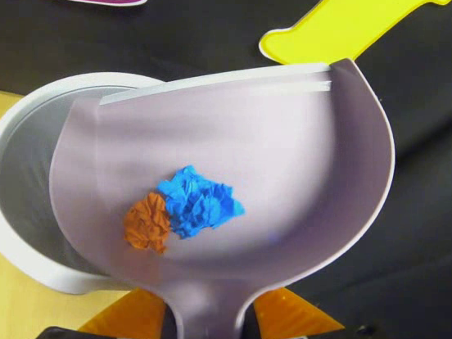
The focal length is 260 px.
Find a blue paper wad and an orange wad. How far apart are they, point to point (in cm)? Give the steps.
Blue paper wad: at (196, 202), depth: about 16.2 cm
Orange wad: at (146, 222), depth: about 16.3 cm
Offset in the image plane: about 3.6 cm
Depth offset = 16.3 - 16.2 = 0.1 cm
Total distance = sqrt(offset in the image plane^2 + depth offset^2) = sqrt(3.6^2 + 0.1^2) = 3.6 cm
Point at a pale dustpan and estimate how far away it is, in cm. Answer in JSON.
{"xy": [268, 138], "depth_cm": 16.7}
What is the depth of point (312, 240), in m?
0.131
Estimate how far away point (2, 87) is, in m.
0.407
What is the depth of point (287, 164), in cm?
16.1
